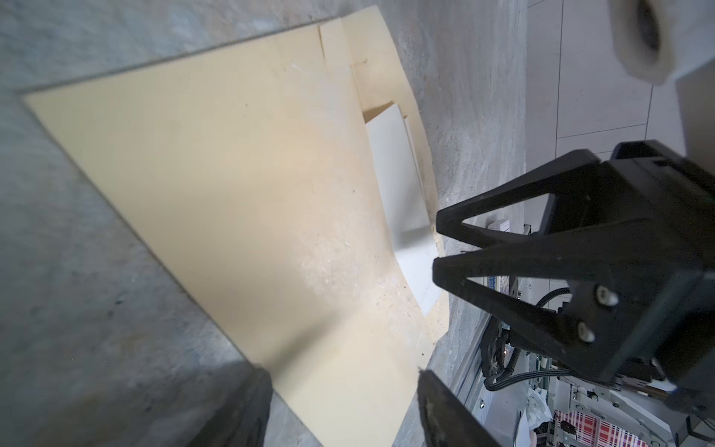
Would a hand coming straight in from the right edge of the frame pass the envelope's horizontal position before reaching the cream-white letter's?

No.

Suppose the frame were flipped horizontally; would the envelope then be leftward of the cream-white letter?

No.

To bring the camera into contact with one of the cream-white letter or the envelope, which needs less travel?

The envelope.

